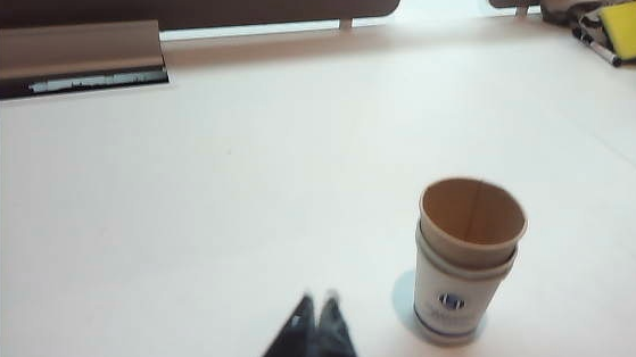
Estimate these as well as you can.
Prompt: Tell me which way, left or right, the TCP should go for the tan-brown cup. Use a full sentence.
Response: Horizontally, the tan-brown cup is offset from the gripper to the right.

Prompt: How far is the tan-brown cup in front of your fingers, counting only the gripper's forward direction? Use a full sentence.
Response: Measured along the approach axis, the fingertips are short of the tan-brown cup by 0.250 m.

